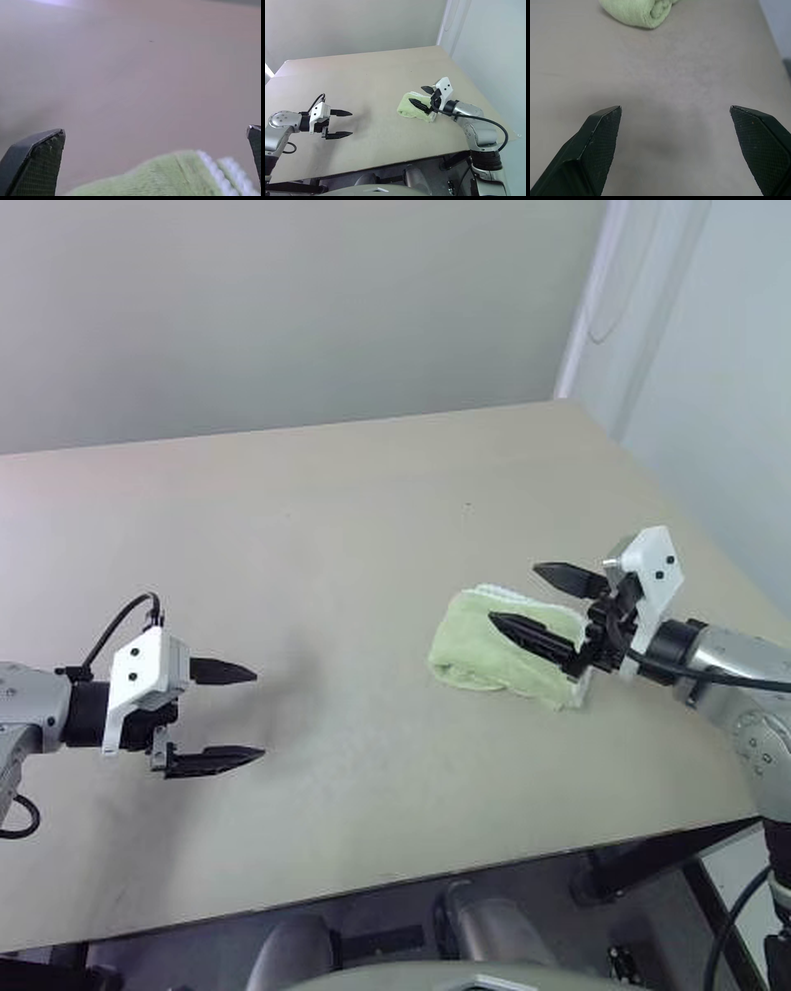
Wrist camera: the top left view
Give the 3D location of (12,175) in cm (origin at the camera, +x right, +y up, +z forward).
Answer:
(-2.8, -1.9, 6.3)

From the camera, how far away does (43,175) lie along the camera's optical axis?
78 millimetres

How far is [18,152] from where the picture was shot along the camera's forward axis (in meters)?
0.072

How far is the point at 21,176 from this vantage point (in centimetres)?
6.4

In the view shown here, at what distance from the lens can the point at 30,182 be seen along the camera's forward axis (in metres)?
0.068

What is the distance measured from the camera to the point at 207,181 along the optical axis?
200mm

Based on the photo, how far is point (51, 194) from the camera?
0.085m

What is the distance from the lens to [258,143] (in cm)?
9.4

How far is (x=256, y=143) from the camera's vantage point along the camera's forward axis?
3.77 inches

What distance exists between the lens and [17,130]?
302mm
